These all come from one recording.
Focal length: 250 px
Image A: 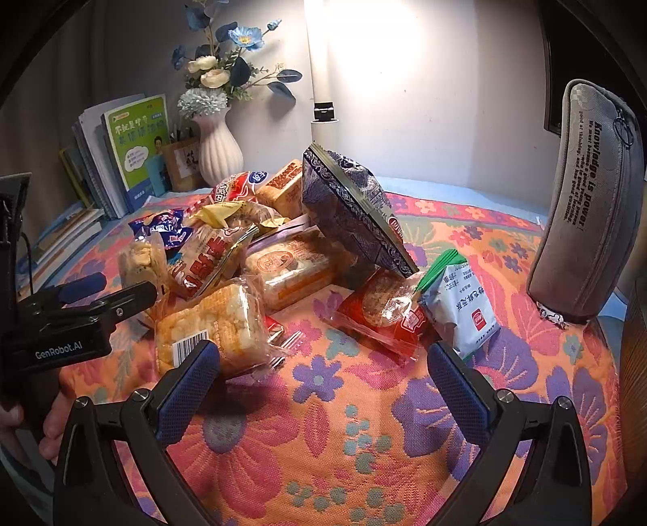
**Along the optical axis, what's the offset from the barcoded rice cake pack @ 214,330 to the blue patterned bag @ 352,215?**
27 millimeters

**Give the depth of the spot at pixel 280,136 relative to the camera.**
441 millimeters

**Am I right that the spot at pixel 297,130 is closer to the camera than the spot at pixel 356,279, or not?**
no

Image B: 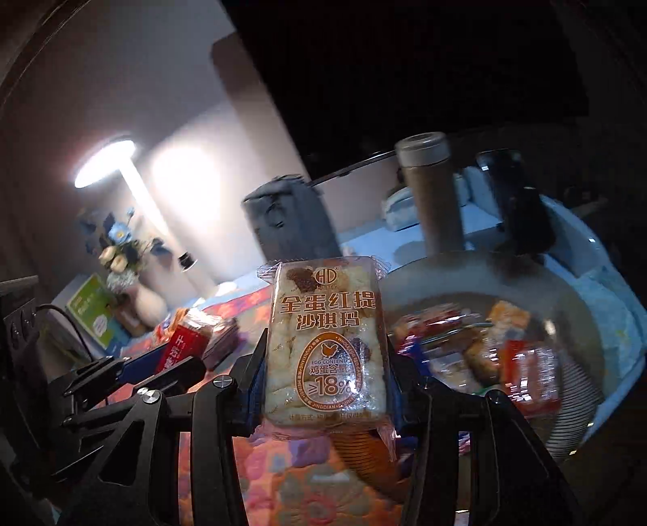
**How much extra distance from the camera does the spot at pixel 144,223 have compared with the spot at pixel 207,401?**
461 millimeters

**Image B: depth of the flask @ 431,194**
289 millimeters

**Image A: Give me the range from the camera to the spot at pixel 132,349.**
162 millimeters

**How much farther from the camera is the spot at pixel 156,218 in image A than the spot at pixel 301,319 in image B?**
161 millimeters

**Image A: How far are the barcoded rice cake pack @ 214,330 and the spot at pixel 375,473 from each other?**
118 millimeters

